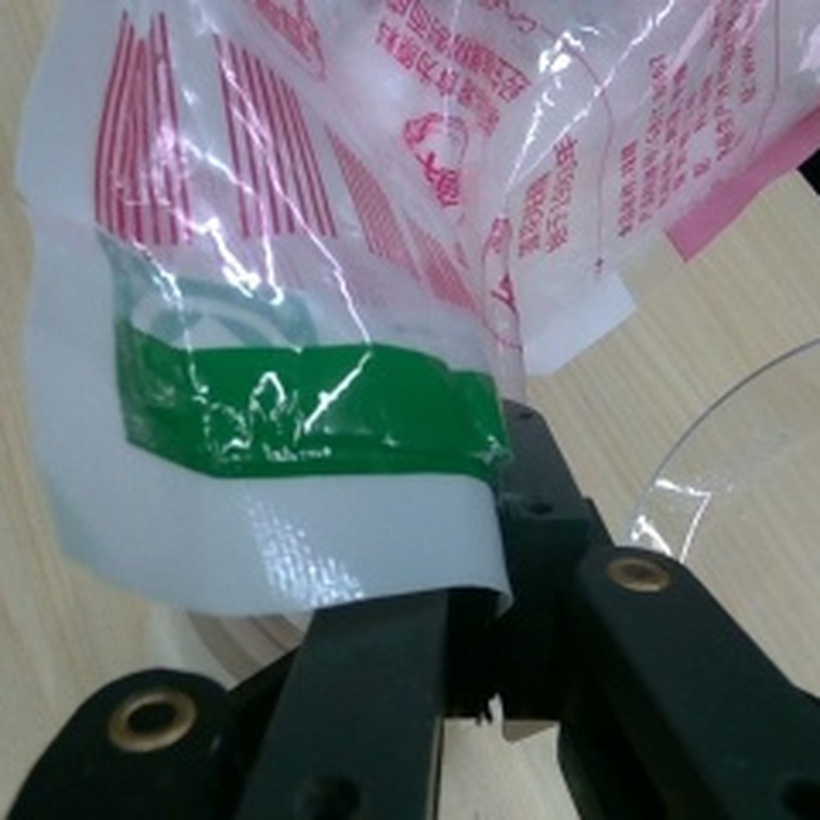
The green strip: how long?
A. 0.098 metres
B. 0.043 metres
C. 0.064 metres
Answer:
B
the depth at the green strip?
A. 0.155 metres
B. 0.078 metres
C. 0.617 metres
D. 0.309 metres
Answer:
B
Before I do anything, I need to know how wide the green strip is.
A. 0.013 metres
B. 0.023 metres
Answer:
A
